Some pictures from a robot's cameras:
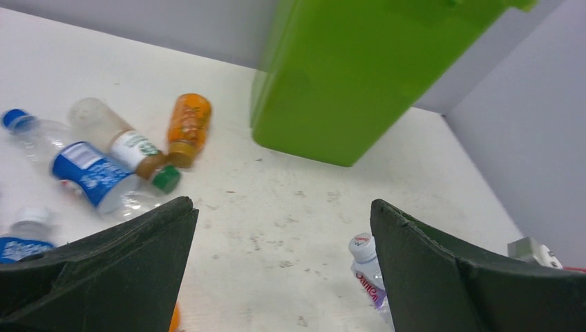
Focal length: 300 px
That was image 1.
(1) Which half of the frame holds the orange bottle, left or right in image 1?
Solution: left
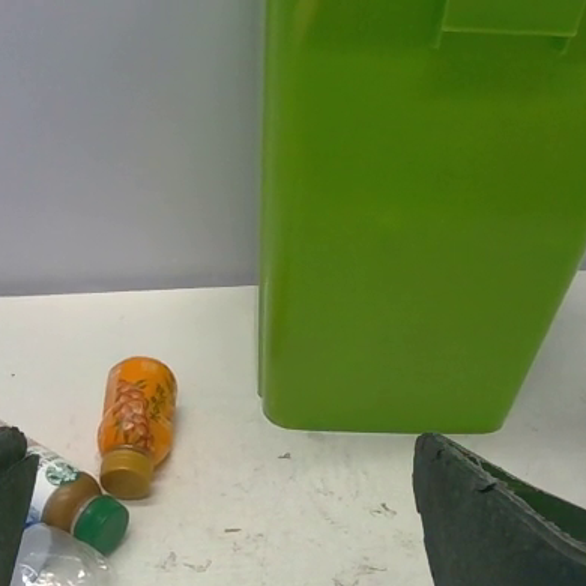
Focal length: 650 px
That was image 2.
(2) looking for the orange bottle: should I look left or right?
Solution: left
